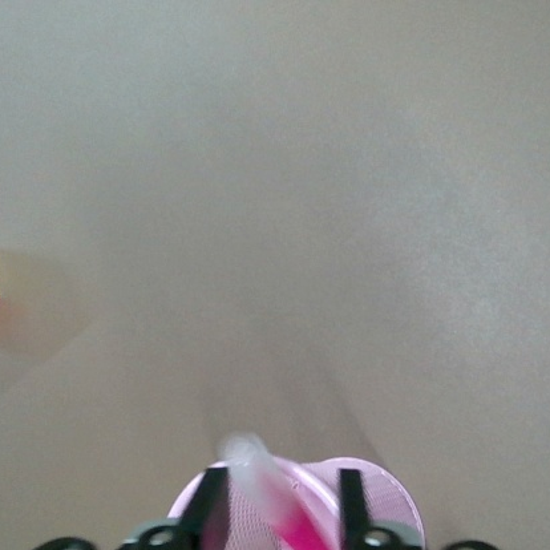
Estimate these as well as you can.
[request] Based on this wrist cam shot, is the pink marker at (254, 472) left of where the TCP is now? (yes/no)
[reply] yes
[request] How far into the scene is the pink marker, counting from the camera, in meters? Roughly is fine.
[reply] 0.18
